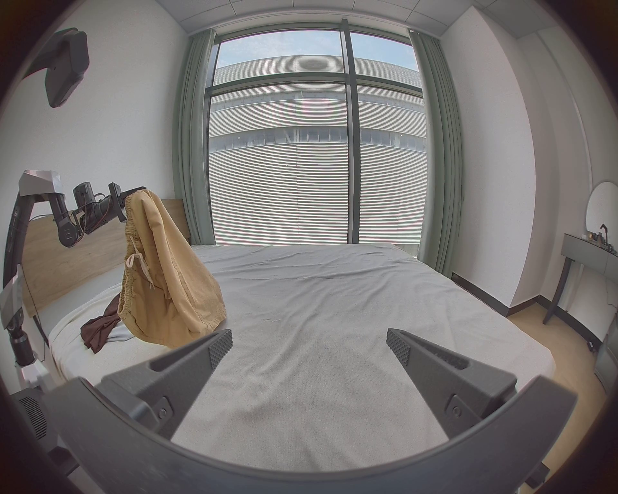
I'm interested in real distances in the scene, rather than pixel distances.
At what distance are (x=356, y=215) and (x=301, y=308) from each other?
3.558 ft

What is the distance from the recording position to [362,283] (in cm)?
75.7

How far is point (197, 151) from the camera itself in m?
1.223

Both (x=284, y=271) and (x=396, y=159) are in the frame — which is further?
(x=396, y=159)

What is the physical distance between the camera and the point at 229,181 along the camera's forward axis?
1.475 m

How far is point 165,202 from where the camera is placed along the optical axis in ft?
3.782

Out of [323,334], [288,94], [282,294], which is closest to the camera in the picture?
[323,334]

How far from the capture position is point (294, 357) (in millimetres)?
386

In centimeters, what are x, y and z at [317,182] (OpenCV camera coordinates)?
(8.0, -59.3, 150.0)

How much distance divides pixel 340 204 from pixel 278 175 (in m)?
0.643

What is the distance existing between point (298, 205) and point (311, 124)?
2.595 feet

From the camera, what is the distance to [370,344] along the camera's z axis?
403mm

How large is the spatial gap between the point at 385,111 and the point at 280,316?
184.8cm

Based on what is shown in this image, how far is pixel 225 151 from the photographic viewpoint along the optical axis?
1404mm

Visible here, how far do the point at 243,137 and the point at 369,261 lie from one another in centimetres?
156.5

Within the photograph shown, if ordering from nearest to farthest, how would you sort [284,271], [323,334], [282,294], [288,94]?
[323,334], [282,294], [284,271], [288,94]

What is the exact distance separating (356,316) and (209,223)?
4.961ft

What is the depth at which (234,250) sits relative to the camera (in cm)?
132.7

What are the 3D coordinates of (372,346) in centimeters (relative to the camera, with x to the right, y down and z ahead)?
(17.5, 27.1, 39.7)

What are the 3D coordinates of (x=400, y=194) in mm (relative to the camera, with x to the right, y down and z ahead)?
(859, -486, 1401)

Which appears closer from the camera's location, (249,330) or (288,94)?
(249,330)

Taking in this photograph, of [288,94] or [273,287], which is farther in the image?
[288,94]

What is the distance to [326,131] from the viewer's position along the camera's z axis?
4.509 feet
